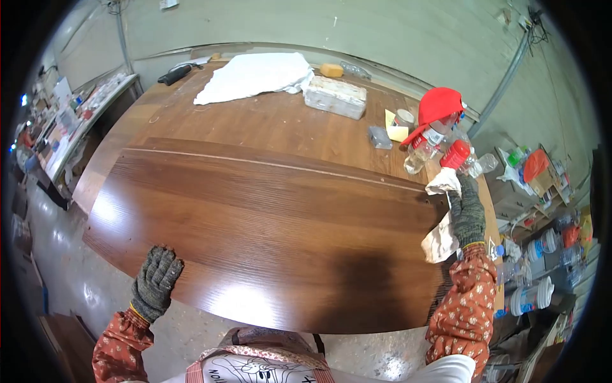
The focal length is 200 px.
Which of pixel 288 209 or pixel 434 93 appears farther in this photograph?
pixel 434 93

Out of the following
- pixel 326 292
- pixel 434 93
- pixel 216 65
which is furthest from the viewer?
pixel 216 65

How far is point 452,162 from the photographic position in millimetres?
611

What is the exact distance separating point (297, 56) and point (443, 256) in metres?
1.066

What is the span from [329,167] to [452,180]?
283 millimetres

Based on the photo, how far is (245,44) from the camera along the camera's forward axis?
96.2 centimetres

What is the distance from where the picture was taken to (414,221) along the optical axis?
41.1cm

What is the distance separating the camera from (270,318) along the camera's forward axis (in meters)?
0.285

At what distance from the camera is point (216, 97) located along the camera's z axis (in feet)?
2.417

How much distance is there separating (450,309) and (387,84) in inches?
46.08

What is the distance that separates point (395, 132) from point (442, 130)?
199 mm

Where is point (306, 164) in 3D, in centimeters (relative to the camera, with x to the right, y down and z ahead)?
(-0.3, -6.8, 45.0)

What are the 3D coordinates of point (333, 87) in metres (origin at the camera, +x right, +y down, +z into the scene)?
(0.100, -0.410, 0.669)

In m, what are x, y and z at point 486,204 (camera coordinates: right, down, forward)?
(0.838, 0.049, 0.627)

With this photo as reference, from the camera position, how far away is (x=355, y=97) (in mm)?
666

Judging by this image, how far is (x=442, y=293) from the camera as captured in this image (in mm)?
323

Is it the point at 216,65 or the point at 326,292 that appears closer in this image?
the point at 326,292

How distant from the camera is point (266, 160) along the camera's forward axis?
444mm

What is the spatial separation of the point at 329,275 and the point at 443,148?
32.18 inches

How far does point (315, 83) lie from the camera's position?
673mm

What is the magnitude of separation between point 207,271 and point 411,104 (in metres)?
1.158

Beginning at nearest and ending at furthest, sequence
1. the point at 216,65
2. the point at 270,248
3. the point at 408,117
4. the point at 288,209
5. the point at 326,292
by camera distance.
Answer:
1. the point at 326,292
2. the point at 270,248
3. the point at 288,209
4. the point at 408,117
5. the point at 216,65

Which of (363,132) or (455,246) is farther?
(363,132)
